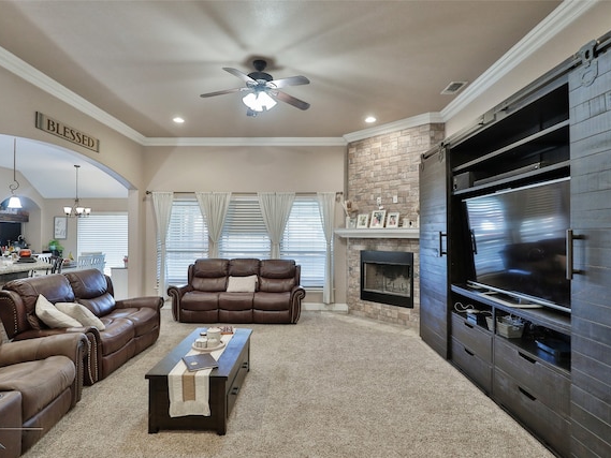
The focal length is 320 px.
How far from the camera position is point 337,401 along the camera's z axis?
262 cm

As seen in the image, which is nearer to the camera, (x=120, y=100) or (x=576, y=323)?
(x=576, y=323)

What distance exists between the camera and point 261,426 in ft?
7.44

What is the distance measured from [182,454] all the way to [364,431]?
47.2 inches

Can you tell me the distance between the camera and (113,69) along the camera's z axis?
3327 mm

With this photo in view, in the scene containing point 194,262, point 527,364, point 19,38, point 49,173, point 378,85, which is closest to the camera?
point 527,364

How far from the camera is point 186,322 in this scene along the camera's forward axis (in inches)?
192

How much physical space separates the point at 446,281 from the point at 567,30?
2.39m

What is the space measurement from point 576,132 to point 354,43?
1.90 metres

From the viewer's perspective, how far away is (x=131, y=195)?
576cm

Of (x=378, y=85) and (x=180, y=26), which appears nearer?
(x=180, y=26)

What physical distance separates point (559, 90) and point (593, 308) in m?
1.39

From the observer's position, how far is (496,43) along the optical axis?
298 centimetres

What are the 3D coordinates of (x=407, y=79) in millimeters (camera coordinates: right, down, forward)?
(1139, -1673, 3636)

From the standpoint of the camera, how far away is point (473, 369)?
9.84 ft

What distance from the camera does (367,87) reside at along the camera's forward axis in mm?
3807

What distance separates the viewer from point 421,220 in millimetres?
4208

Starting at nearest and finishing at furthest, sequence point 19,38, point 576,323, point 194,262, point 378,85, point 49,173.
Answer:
point 576,323 → point 19,38 → point 378,85 → point 194,262 → point 49,173

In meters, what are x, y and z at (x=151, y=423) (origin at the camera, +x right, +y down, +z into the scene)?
(-1.04, 1.31, 2.15)

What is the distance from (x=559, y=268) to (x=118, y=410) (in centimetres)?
334

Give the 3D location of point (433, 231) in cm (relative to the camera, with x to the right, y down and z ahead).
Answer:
(151, 3, 384)

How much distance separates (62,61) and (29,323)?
2555 millimetres
